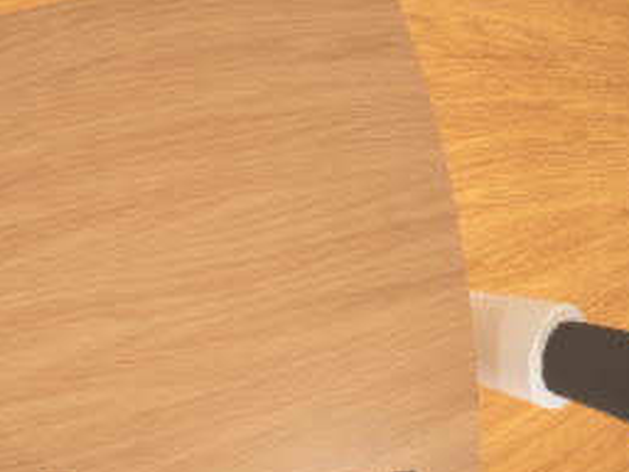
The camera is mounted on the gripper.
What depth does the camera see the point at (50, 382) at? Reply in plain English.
It's 24.7 cm away.

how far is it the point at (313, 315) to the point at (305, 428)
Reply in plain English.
Just about 7.6 cm.

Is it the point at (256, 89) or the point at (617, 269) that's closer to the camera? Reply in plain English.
Pretty sure it's the point at (256, 89).

